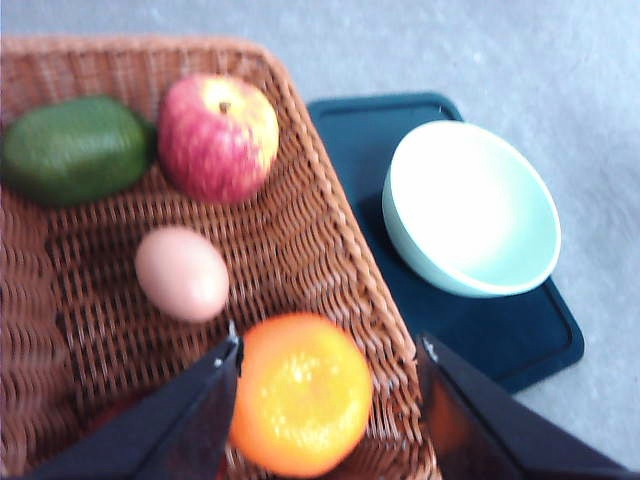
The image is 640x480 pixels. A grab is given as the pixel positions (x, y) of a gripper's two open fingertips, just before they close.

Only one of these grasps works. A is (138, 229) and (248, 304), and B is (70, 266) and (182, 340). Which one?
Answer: A

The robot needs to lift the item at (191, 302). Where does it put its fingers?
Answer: [[113, 274], [242, 295]]

